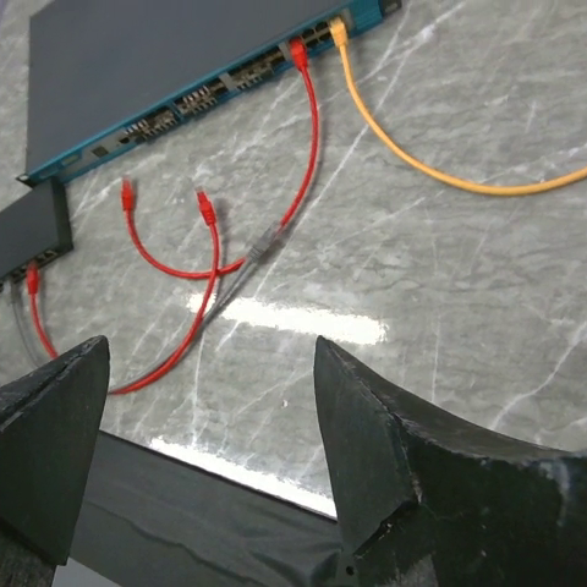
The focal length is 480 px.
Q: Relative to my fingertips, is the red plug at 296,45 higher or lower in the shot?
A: Higher
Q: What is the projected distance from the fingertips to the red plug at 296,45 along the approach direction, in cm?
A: Roughly 40.5 cm
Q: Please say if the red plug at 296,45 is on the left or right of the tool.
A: Right
